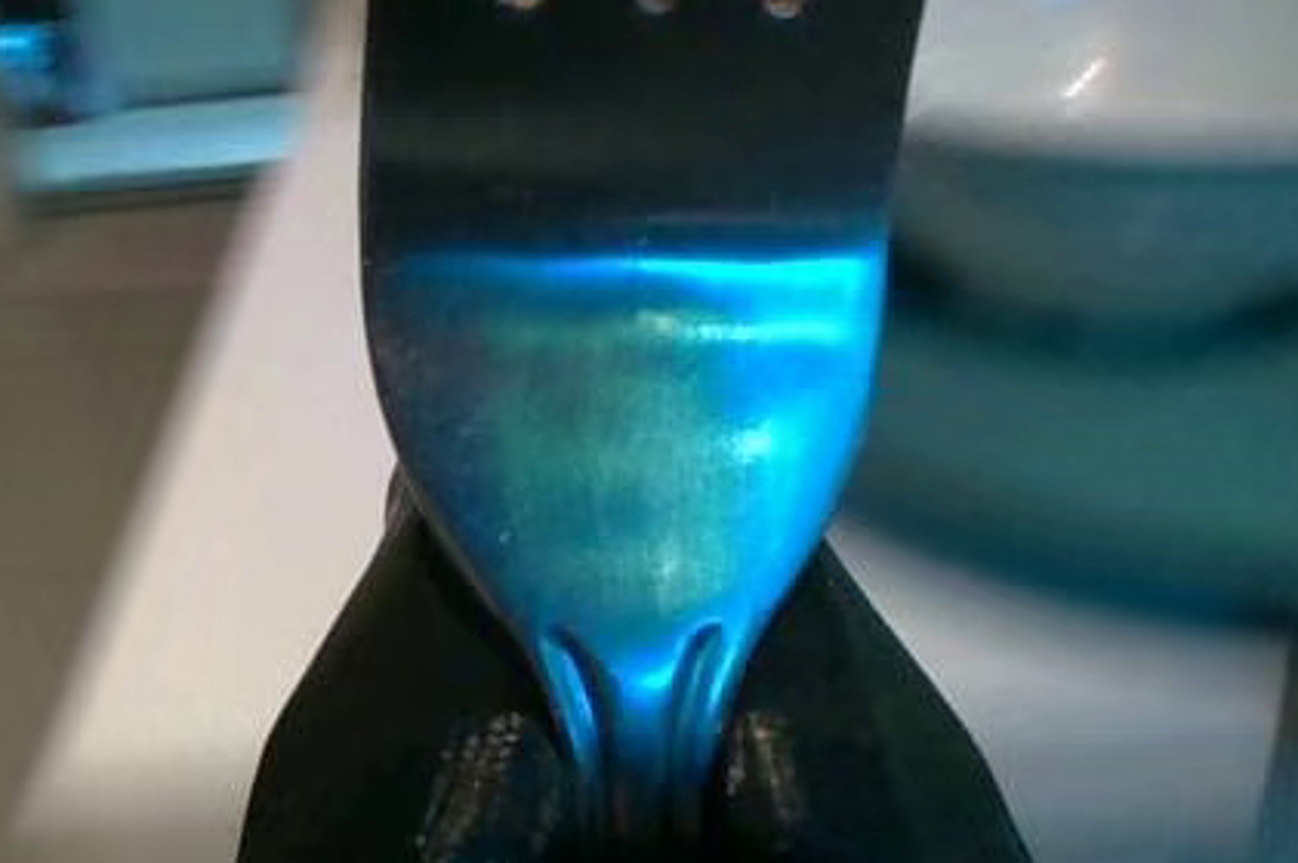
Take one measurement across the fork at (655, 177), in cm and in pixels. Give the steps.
Actual size ≈ 3.3 cm
Edges: (364, 111), (881, 228)
Size in pixels = sqrt((881 - 364)^2 + (228 - 111)^2) = 530 px
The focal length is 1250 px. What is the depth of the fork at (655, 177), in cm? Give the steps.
Depth = focal length * actual size / size in pixels = 1250 * 3.3 / 530 = 7.8 cm
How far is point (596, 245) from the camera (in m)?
0.076
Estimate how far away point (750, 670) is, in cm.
6.9
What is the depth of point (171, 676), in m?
0.233
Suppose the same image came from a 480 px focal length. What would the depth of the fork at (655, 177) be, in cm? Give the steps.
Depth = focal length * actual size / size in pixels = 480 * 3.3 / 530 = 3.0 cm
